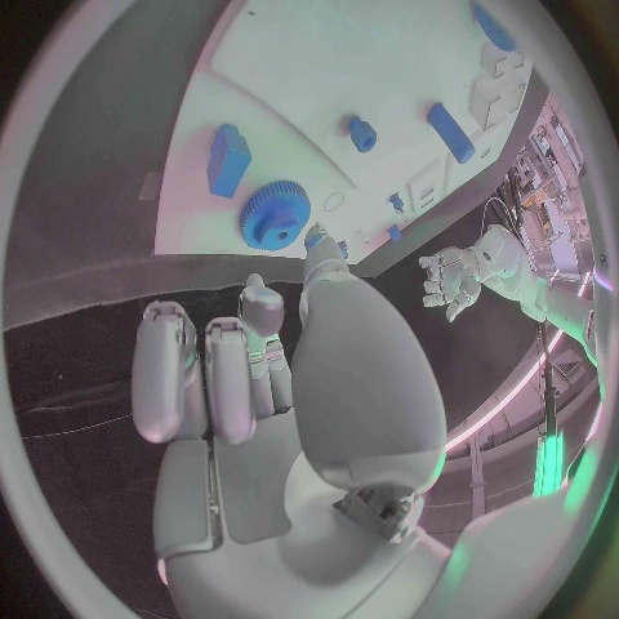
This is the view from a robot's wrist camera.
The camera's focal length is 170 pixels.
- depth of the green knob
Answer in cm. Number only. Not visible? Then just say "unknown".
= unknown
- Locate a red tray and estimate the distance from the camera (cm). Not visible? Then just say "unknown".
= unknown
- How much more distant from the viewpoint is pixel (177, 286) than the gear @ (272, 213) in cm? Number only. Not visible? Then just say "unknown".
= 4.4
